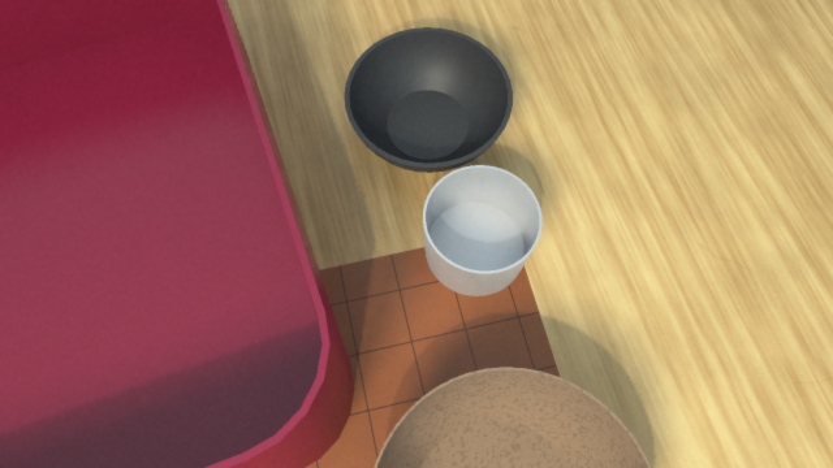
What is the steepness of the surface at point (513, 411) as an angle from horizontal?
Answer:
59 deg.
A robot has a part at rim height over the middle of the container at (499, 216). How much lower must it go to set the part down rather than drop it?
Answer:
4.0 cm.
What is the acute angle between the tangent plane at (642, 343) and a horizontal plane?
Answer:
0 deg.
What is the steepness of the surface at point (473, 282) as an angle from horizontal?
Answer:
88 deg.
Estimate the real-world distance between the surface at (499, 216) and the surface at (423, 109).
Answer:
8.9 cm.
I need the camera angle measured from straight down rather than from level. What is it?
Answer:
23 deg.
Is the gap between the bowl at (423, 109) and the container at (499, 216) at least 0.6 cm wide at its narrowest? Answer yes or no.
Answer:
Yes.
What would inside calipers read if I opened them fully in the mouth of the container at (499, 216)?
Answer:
6.0 cm.
